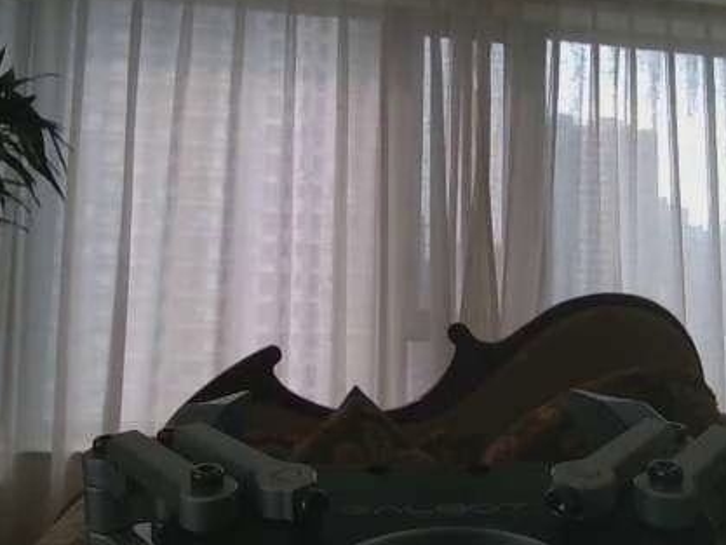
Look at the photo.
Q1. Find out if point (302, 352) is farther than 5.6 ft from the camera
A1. yes

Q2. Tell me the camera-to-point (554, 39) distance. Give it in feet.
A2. 9.2 ft

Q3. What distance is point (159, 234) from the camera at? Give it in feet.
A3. 8.2 ft

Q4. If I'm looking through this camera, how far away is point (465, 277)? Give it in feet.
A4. 8.7 ft

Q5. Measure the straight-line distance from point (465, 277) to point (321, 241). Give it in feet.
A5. 1.9 ft

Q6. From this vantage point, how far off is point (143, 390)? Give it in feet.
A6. 8.1 ft

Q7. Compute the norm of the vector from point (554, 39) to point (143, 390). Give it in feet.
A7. 7.0 ft

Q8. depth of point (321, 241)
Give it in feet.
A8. 8.5 ft

